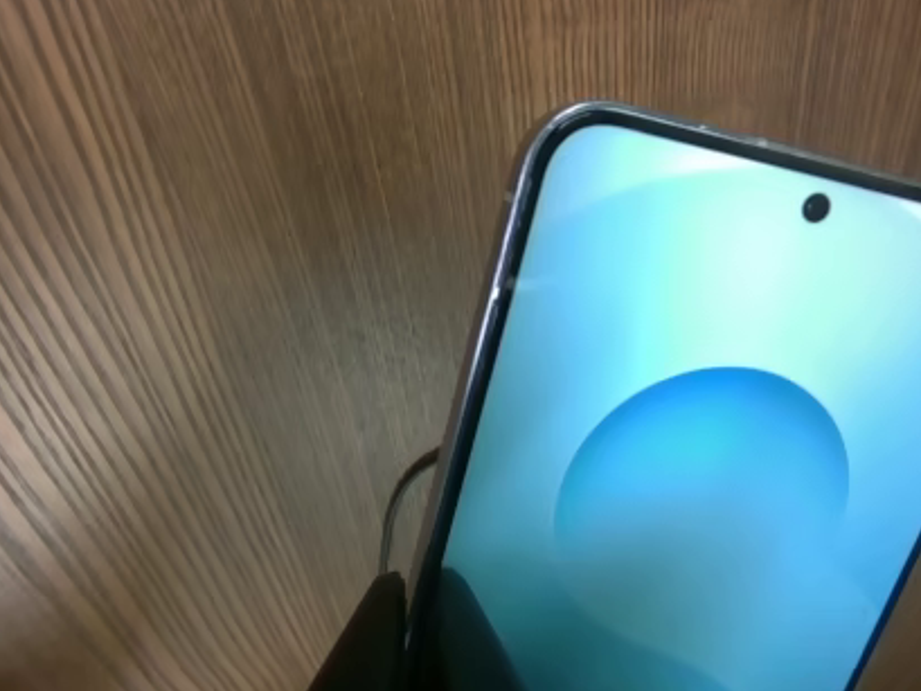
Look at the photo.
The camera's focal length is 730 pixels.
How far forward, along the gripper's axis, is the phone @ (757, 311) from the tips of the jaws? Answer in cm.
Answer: 1.1
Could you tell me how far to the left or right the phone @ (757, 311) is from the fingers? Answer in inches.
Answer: right 1.6
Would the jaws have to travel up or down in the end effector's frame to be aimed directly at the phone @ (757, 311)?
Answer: up
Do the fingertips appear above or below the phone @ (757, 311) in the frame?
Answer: below
